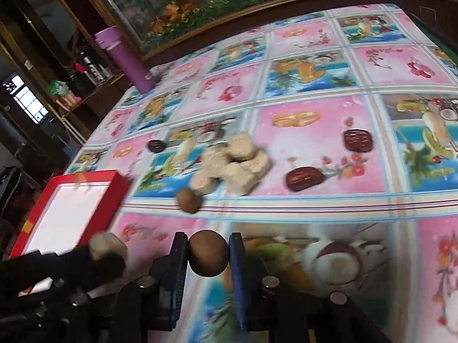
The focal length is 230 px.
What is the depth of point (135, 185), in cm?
28.6
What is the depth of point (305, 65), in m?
0.280
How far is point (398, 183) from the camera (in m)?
0.122
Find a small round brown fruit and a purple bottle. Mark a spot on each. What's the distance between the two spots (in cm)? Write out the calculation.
Small round brown fruit: pixel (209, 255), depth ≈ 10.7 cm
Purple bottle: pixel (124, 58), depth ≈ 49.5 cm
Offset across the image ≈ 41.7 cm
Depth offset = 49.5 - 10.7 = 38.8 cm
Total distance = √(offset across the image² + depth offset²) = √(41.7² + 38.8²) = 57.0 cm
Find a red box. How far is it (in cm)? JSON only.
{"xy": [85, 176], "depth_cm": 32.7}
